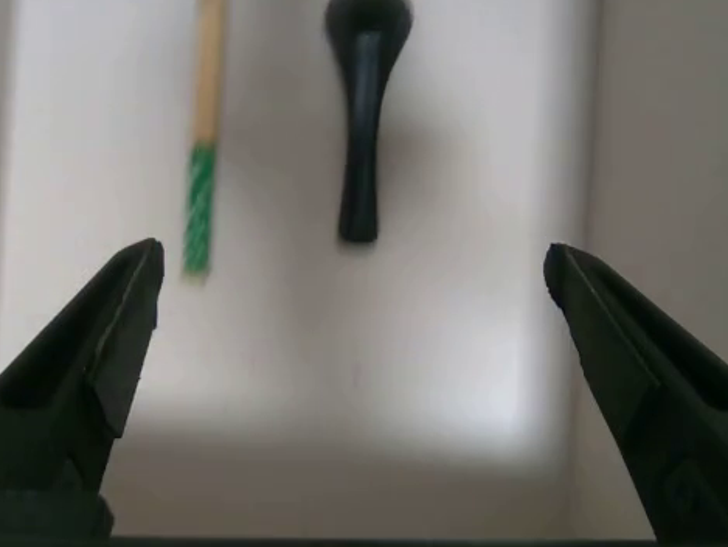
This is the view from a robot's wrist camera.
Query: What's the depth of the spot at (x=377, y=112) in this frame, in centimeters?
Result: around 27.2cm
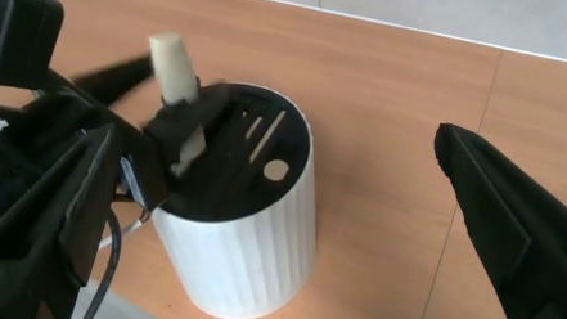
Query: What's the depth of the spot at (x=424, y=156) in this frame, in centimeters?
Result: around 58.3cm
